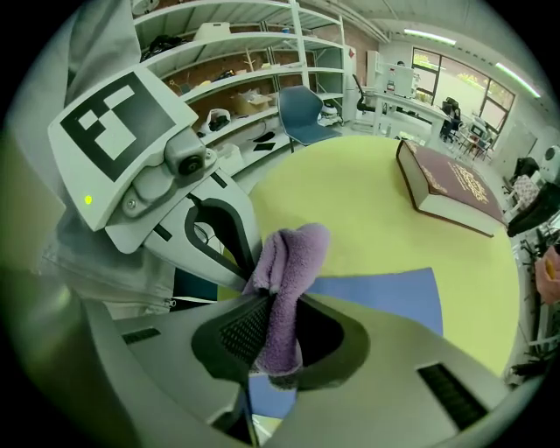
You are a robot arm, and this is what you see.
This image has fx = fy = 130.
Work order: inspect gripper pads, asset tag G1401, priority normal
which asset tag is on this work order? The asset tag is G1401.
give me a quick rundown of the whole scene A gripper is holding a purple fuzzy cloth over a round yellow table, with a blue flat piece and a thick dark red book on it. Behind the table is a workshop or lab-like room with storage shelves, a blue chair, a white workbench and large windows.
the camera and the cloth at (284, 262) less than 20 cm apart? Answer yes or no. yes
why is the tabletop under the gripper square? It isn't, the tabletop is round
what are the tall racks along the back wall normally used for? Storing items on shelves
